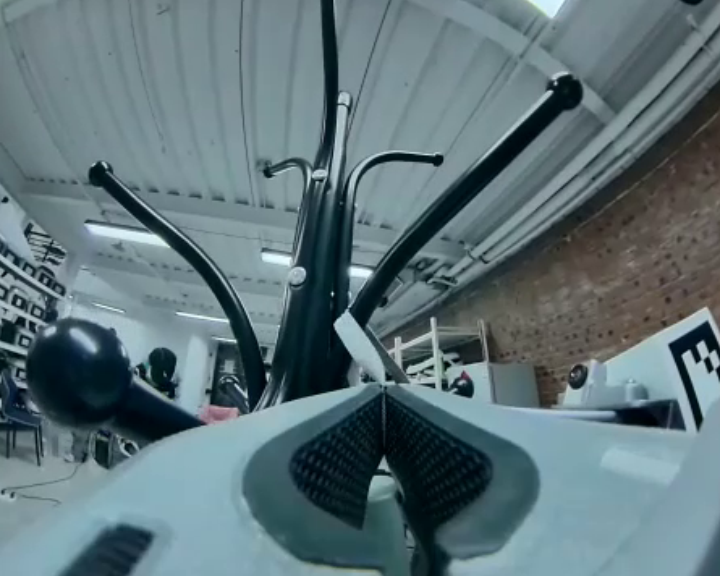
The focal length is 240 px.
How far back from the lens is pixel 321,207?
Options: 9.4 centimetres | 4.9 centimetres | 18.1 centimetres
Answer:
18.1 centimetres
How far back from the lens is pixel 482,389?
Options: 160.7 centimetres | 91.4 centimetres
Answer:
160.7 centimetres
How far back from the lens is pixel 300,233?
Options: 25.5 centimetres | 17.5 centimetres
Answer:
17.5 centimetres
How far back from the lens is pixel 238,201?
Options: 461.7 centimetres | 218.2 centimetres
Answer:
218.2 centimetres
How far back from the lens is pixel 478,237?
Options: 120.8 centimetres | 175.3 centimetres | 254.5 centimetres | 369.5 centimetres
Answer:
254.5 centimetres
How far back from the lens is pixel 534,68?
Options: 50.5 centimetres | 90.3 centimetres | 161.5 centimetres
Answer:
90.3 centimetres
